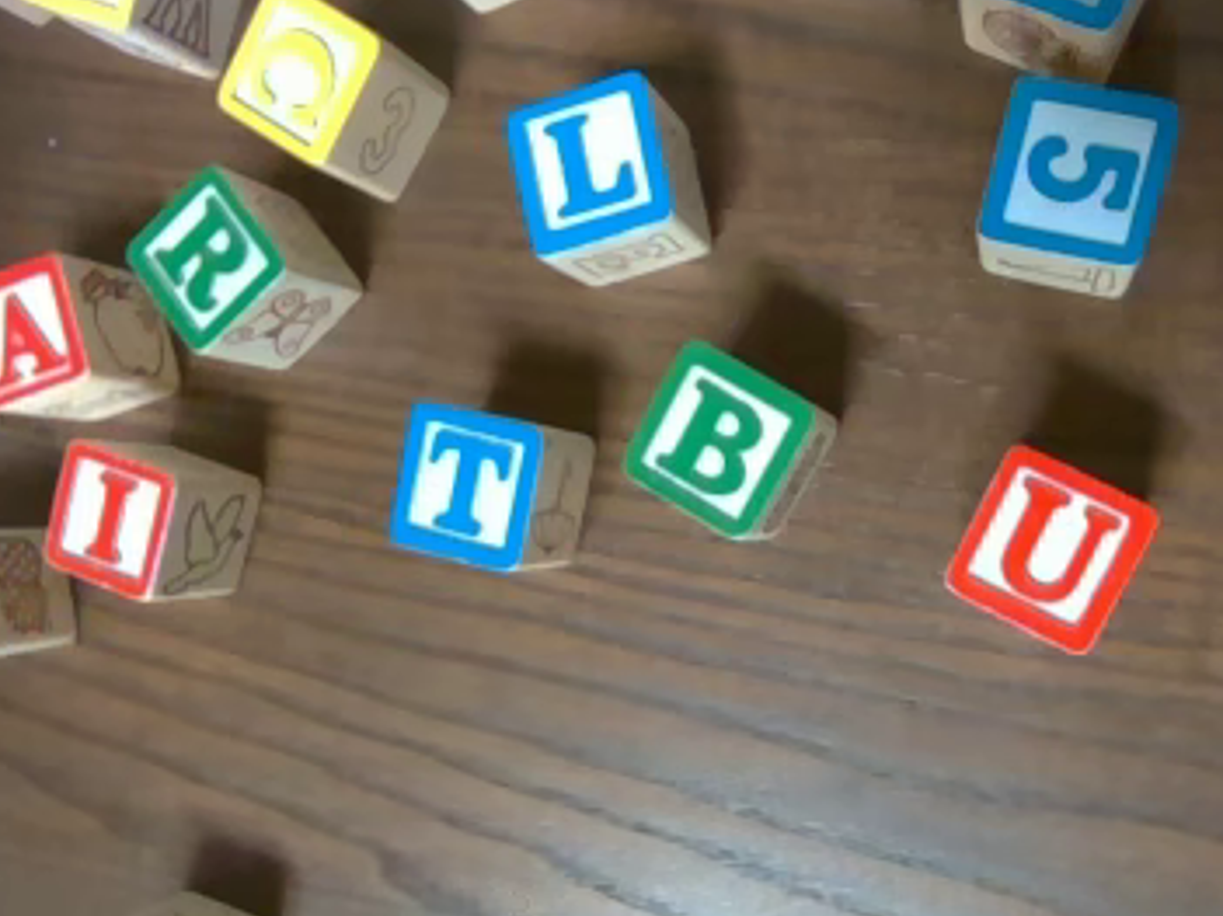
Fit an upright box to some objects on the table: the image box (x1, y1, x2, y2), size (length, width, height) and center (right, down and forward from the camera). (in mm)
1. wooden alphabet block: [505, 73, 711, 286]; [34, 34, 30]; [4, -54, 246] mm
2. wooden alphabet block: [387, 401, 596, 571]; [34, 31, 31]; [-21, 8, 252] mm
3. wooden alphabet block: [129, 167, 362, 369]; [34, 33, 30]; [-76, -40, 276] mm
4. wooden alphabet block: [45, 442, 261, 603]; [34, 34, 30]; [-102, 15, 283] mm

